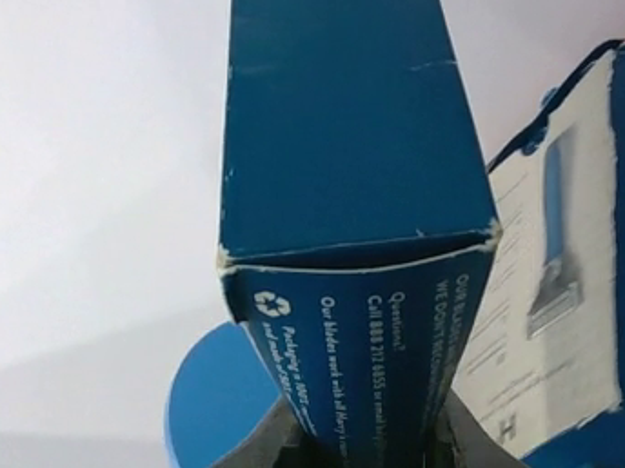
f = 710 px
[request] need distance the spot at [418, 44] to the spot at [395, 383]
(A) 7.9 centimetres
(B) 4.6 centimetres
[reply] (B)
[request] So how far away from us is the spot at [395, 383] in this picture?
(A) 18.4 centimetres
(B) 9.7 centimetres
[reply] (B)
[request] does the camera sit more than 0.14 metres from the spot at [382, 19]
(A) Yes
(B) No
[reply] (B)
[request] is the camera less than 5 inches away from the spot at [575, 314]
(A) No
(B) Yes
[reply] (A)
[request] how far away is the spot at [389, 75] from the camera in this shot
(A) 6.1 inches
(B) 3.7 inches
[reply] (B)
